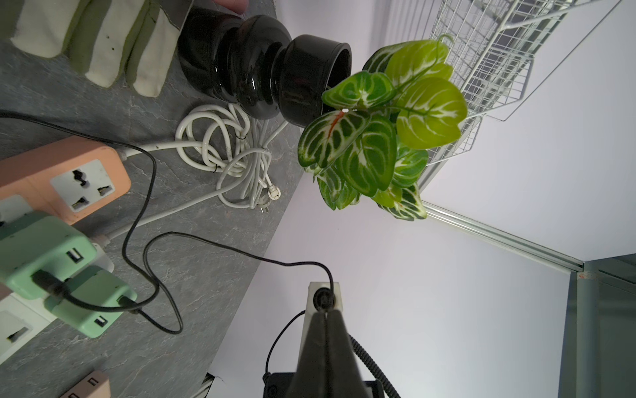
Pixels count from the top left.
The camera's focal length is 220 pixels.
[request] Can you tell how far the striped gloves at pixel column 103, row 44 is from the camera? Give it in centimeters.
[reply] roughly 18.0 cm
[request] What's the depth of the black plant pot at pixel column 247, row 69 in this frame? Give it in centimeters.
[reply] roughly 23.1 cm
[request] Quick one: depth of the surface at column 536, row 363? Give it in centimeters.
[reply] roughly 64.3 cm
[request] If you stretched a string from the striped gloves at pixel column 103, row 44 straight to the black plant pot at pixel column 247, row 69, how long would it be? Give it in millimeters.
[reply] roughly 113 mm
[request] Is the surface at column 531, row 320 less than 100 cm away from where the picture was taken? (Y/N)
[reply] Y
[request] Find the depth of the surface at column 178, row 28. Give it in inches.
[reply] roughly 9.1 in
